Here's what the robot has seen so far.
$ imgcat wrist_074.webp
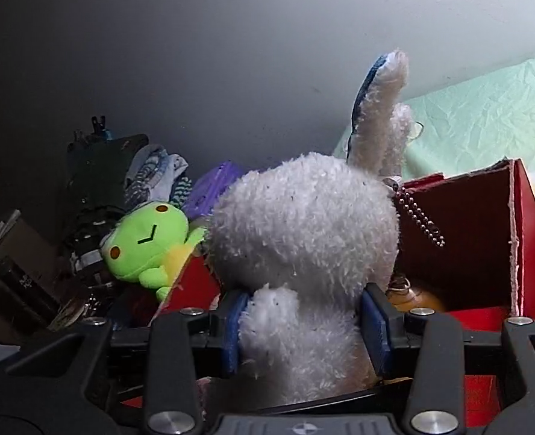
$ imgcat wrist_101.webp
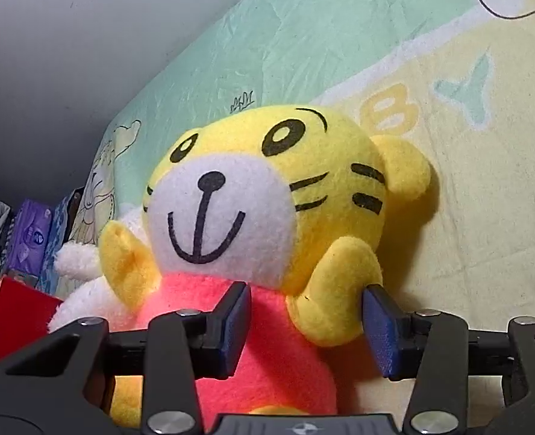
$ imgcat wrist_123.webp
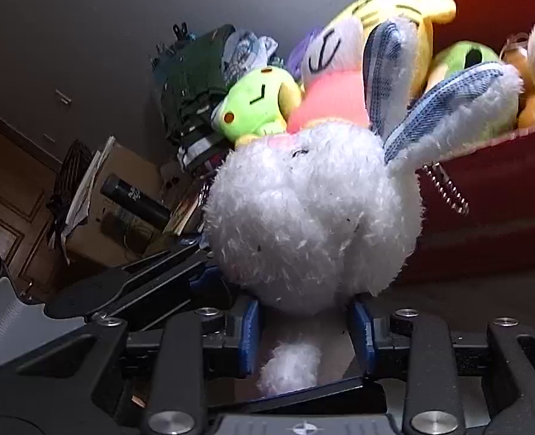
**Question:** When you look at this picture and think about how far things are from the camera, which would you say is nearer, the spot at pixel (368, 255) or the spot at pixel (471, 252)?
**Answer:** the spot at pixel (368, 255)

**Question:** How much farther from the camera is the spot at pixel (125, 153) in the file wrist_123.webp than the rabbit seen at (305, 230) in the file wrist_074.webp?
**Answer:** 123.4 centimetres

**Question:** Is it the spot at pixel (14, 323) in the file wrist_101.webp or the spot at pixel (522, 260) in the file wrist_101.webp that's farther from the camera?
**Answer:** the spot at pixel (14, 323) in the file wrist_101.webp

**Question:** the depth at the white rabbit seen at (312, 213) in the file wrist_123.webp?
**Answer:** 12.1 centimetres

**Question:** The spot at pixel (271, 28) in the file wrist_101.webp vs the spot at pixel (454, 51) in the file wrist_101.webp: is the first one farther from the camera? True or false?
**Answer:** true

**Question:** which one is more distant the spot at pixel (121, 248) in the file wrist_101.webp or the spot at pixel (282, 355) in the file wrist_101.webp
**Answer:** the spot at pixel (121, 248) in the file wrist_101.webp

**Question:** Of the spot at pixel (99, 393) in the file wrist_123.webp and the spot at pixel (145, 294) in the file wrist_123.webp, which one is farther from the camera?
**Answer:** the spot at pixel (145, 294) in the file wrist_123.webp

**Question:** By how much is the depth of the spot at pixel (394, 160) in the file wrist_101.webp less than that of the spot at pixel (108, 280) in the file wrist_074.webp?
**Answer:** 63.9 centimetres

